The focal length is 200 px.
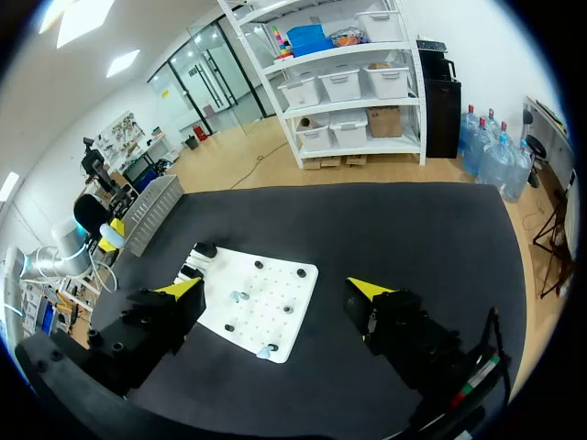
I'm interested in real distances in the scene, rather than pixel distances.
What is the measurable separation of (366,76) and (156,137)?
4431 millimetres

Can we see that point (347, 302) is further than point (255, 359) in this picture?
No

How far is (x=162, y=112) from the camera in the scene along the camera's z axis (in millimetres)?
3635

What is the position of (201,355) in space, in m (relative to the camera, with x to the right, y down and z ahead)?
(-0.138, 0.243, 0.246)

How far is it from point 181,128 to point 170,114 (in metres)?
0.510

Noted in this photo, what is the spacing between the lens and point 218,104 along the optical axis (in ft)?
11.281

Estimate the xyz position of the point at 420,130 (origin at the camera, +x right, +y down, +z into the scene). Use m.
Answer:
(1.050, -0.630, 1.091)

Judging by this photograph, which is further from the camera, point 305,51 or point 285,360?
point 305,51

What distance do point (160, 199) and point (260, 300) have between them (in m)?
0.528

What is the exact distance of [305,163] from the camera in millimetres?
1818

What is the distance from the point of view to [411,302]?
0.062m

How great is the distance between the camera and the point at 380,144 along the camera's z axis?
1.389 metres

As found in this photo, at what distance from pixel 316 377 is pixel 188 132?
16.780 feet

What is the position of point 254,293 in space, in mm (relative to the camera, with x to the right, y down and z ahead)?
(-44, 130, 295)

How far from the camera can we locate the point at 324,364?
0.618ft

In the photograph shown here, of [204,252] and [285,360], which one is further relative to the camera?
[204,252]

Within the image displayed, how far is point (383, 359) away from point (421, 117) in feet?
4.930

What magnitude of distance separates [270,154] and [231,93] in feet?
5.162

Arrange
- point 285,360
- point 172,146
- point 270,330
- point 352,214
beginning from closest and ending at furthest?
point 285,360 < point 270,330 < point 352,214 < point 172,146

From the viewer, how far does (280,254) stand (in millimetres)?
336

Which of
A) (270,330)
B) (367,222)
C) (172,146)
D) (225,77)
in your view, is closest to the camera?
(270,330)

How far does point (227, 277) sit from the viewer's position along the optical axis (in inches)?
13.21

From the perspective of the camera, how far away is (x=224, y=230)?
0.439m
